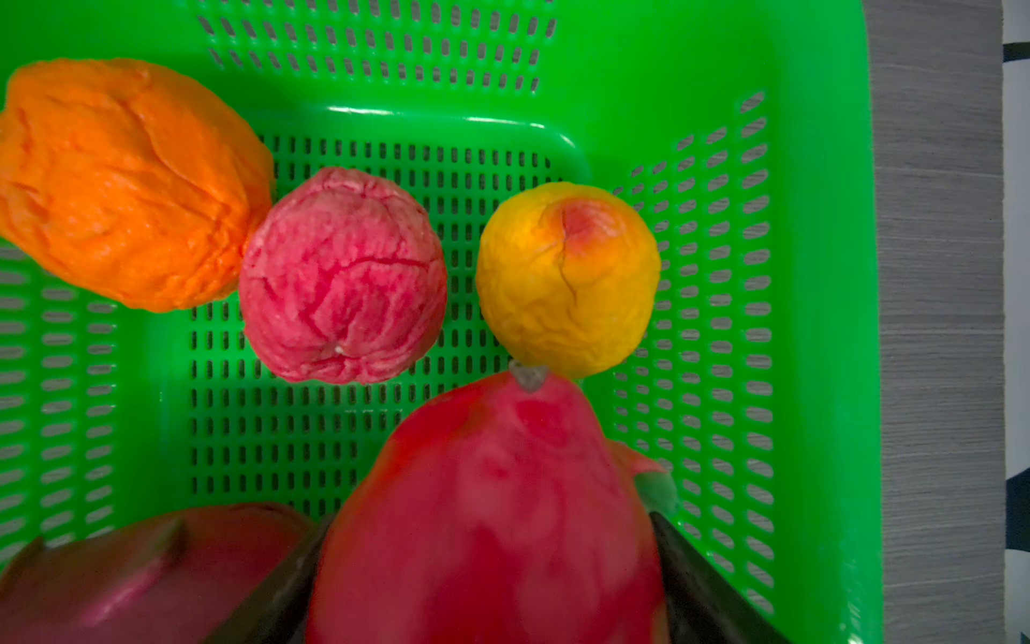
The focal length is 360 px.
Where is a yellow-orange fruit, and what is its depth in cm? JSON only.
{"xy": [568, 278], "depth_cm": 10.7}
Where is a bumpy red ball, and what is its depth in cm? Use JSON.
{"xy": [343, 275], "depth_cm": 9.8}
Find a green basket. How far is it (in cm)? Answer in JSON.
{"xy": [809, 278], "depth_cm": 9.4}
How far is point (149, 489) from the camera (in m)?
0.151
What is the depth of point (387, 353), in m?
0.109
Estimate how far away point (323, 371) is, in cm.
10.8
